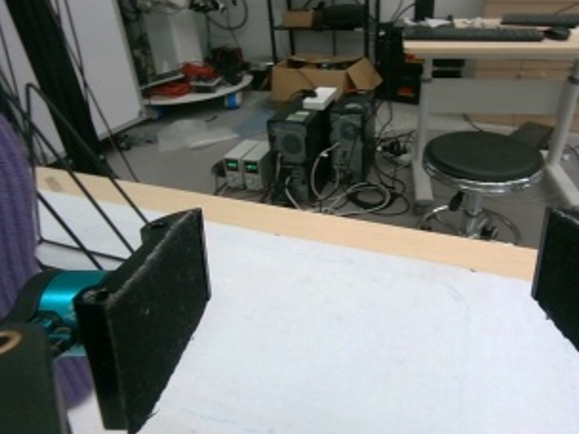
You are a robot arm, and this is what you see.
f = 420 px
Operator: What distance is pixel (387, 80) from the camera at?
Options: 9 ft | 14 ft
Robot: 9 ft
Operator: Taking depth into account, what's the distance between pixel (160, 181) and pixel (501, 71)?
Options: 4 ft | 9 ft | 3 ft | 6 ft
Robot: 6 ft
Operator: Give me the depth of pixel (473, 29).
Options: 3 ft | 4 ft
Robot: 4 ft
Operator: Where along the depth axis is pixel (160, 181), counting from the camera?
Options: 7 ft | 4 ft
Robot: 7 ft
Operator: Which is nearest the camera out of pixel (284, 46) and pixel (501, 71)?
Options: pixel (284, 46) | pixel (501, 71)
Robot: pixel (501, 71)
